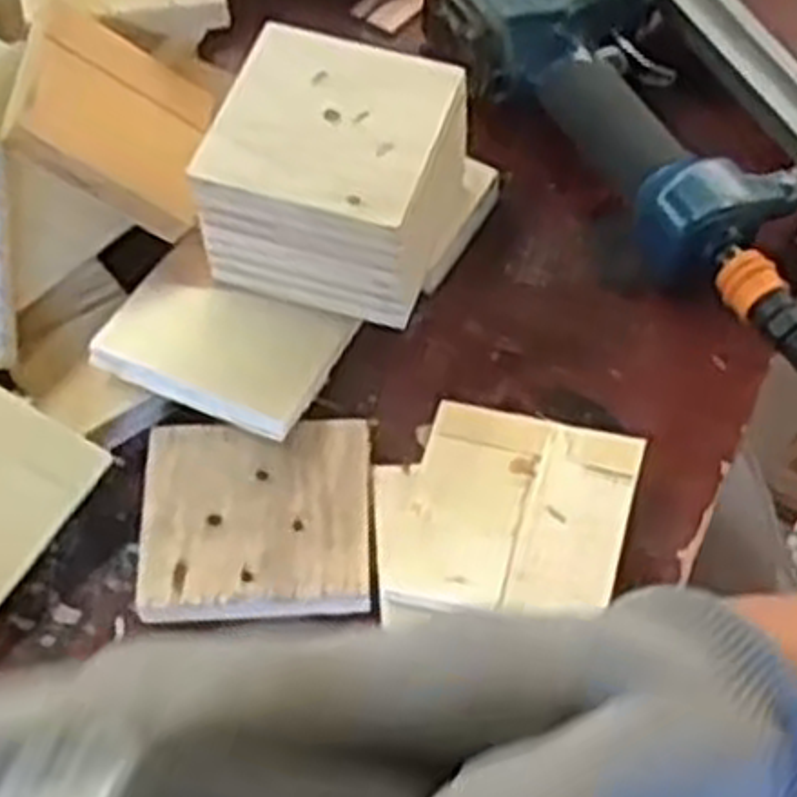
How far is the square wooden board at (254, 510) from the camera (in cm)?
54.5
